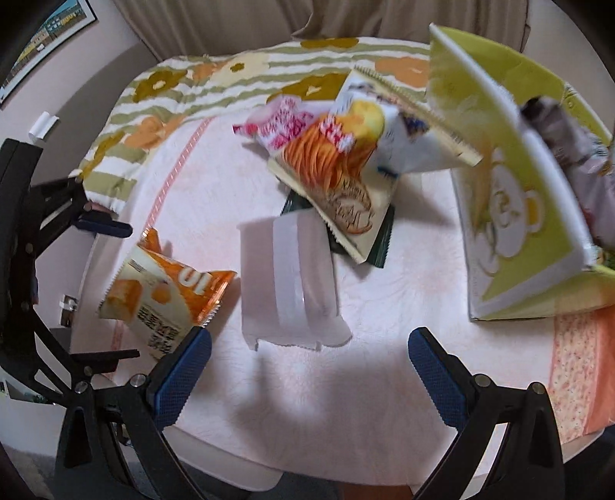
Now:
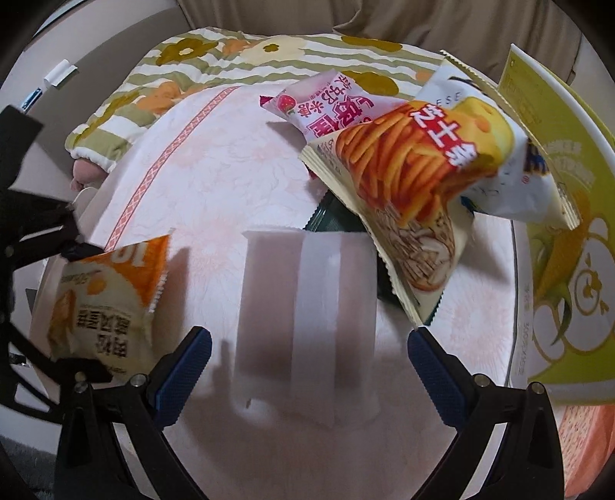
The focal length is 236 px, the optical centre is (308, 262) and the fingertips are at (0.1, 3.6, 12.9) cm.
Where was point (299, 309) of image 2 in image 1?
[276, 269]
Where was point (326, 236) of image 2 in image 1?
[288, 216]
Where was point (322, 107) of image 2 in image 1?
[277, 127]
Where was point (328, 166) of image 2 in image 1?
[285, 170]
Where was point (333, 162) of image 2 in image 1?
[286, 166]
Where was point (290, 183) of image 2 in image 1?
[265, 187]
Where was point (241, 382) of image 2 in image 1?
[249, 329]
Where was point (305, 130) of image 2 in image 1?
[267, 147]
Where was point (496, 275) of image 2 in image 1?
[440, 221]
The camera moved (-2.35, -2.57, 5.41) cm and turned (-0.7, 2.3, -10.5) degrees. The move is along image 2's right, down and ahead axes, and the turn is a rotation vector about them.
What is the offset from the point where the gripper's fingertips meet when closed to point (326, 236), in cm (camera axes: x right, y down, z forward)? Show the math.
In image 1: (288, 216)
Lens distortion: small
Without the rotation = (288, 216) rotated by (0.7, -2.3, 10.5) degrees = (287, 209)
Shift in x = 287 - 326 = -39 px
Pixels from centre = 287 - 308 = -21 px
Depth = (focal length * move right - pixels from centre * move ahead) / shift = (236 * (-2.35) - (-21) * 5.41) / (-39) = (-554.6 - (-113.61)) / (-39) = -440.99 / (-39) = 11.3 cm
Right of the camera = (x - centre x) * depth / focal length = (326 - 308) * 11.3 / 236 = 0.9 cm
Down from the camera = (y - centre y) * depth / focal length = (236 - 262) * 11.3 / 236 = -1.2 cm
Offset = (right, down, depth) - fingertips = (0.9, -1.2, 11.3) - (0.1, 3.6, 12.9) = (0.8, -4.8, -1.6) cm
Between the fingers? no
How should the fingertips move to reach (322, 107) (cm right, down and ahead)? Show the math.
In image 1: (277, 127)
Lens distortion: too large to triangulate
Depth by eye: about 13.9 cm
Right of the camera: about 1.0 cm
Down from the camera: about -10.8 cm
Offset = (right, down, depth) - fingertips = (1.0, -10.8, 13.9) - (0.1, 3.6, 12.9) = (0.9, -14.4, 1.0) cm
Between the fingers? no
